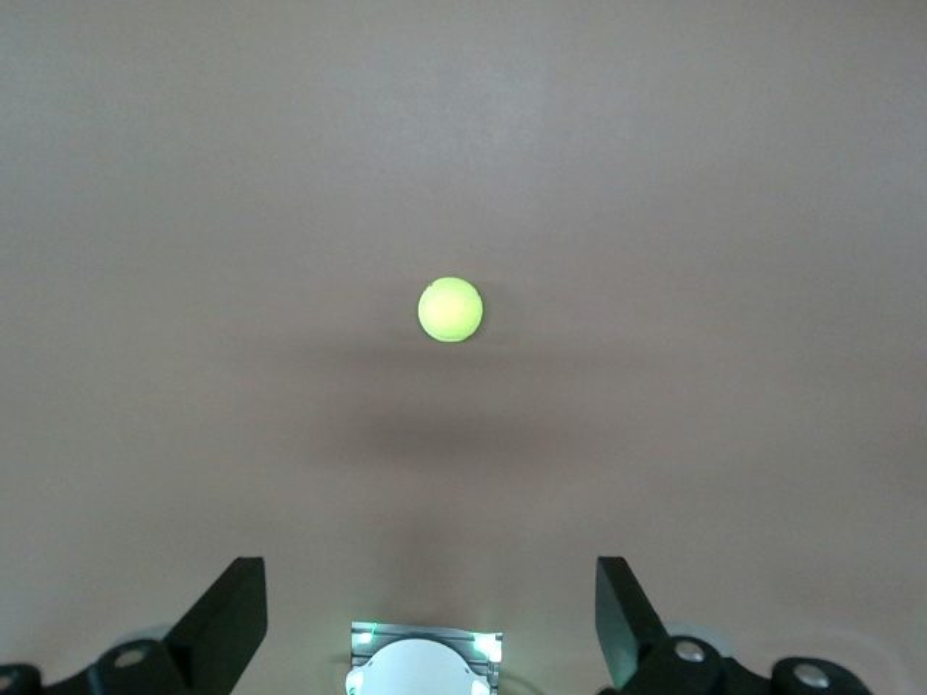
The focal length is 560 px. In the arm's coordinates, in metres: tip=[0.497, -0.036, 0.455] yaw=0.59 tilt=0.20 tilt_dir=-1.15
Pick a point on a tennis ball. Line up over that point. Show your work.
Tennis ball: at (449, 304)
Spot straight below the gripper: (470, 300)
Error right in the picture ~ -0.020 m
Error up in the picture ~ -0.002 m
Picture right, in the arm's axes = (cos(yaw), sin(yaw)) = (cos(0.59), sin(0.59)) = (0.831, 0.556)
Picture up, in the arm's axes = (-sin(yaw), cos(yaw)) = (-0.556, 0.831)
Move = error right * picture right + error up * picture up = -0.020 * (0.831, 0.556) + (-0.002) * (-0.556, 0.831) = (-0.016, -0.013) m
New position = tip + move = (0.497, -0.036) + (-0.016, -0.013) = (0.481, -0.049) m
Distance to move = sqrt((-0.016)**2 + (-0.013)**2) = 0.021 m
Lined up before moving (within 0.02 m)? 0.021 >= 0.02, so no
